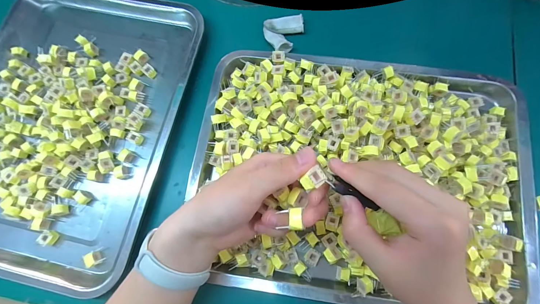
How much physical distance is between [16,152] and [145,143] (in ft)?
0.510

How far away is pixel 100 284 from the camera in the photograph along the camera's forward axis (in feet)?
0.990

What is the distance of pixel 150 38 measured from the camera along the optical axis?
1.304 ft

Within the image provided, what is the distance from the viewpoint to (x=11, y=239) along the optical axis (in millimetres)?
335

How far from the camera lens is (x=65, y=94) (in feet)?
1.153

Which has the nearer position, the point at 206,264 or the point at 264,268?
the point at 206,264

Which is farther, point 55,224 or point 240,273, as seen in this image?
point 55,224

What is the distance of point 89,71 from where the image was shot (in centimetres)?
36.4

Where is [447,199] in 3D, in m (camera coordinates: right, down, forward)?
(0.117, 0.031, 0.171)

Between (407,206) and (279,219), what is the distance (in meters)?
0.096

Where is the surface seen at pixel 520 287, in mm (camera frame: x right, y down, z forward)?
(266, 144, 273)

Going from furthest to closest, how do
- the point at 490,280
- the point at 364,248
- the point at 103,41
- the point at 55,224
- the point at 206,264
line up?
the point at 103,41 > the point at 55,224 > the point at 490,280 > the point at 206,264 > the point at 364,248

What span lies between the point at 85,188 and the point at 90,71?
15.5 cm

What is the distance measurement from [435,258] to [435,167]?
0.491 ft

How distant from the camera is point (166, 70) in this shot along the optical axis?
0.388 m

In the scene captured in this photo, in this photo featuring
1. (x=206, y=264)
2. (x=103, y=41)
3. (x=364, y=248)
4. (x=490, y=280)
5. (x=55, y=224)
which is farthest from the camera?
(x=103, y=41)

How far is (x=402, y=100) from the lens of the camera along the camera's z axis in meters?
0.309

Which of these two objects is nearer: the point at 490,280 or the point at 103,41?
the point at 490,280

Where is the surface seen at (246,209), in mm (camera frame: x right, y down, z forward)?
(-17, 43, 199)

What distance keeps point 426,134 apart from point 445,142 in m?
0.022

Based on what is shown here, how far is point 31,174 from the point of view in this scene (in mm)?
338

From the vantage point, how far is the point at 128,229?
32.2 centimetres

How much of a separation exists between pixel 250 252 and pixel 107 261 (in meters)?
0.173
